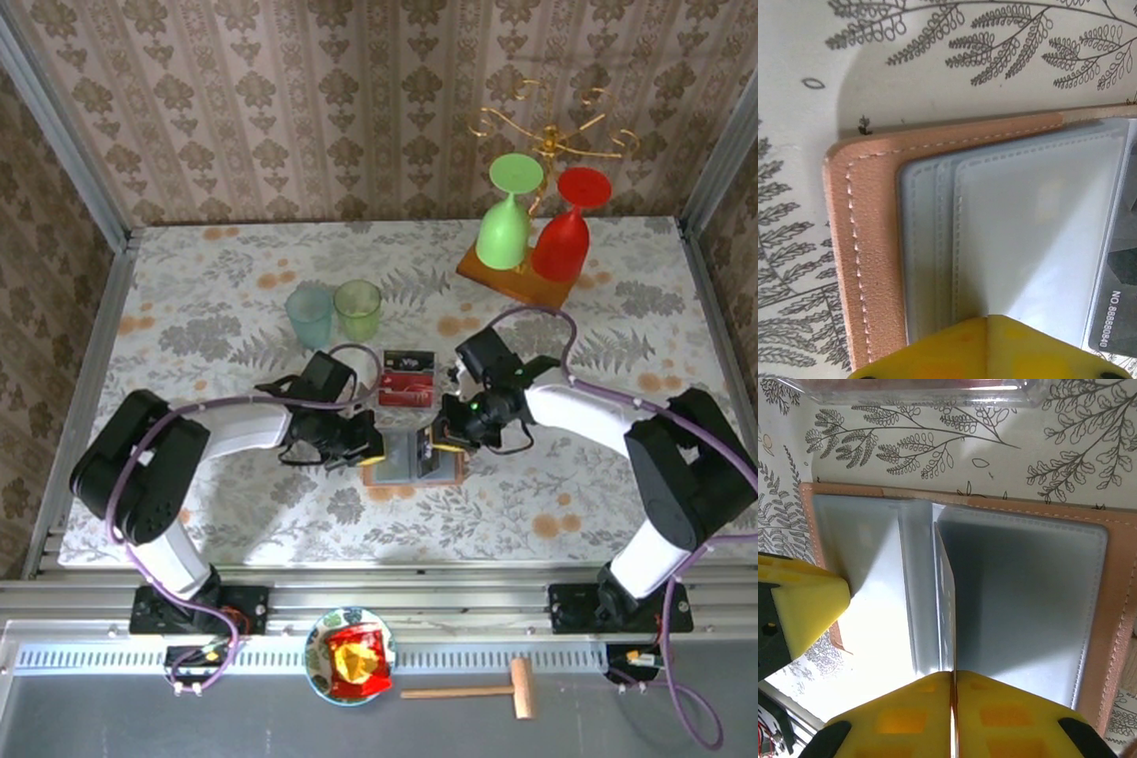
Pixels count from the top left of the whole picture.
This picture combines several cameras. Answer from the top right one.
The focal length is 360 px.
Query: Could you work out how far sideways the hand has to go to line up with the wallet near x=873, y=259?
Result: I'd say 0.9 in left.
